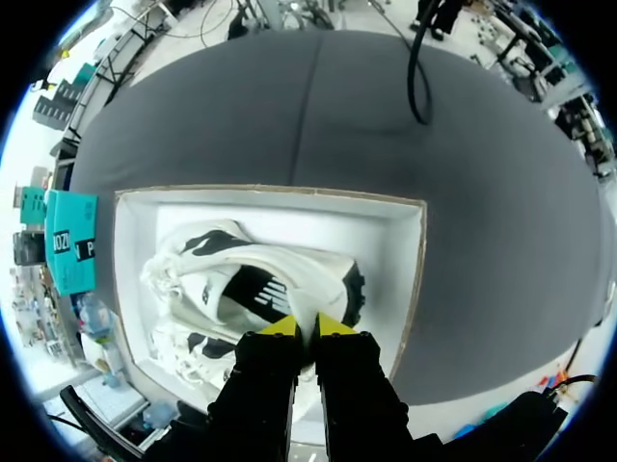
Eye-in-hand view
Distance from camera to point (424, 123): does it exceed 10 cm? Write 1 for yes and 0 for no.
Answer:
1
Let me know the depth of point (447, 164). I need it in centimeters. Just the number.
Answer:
22.3
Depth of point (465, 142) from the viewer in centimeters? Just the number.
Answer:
21.7
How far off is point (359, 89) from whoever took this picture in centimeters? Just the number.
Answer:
24.0
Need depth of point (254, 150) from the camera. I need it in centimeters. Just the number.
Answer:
26.1
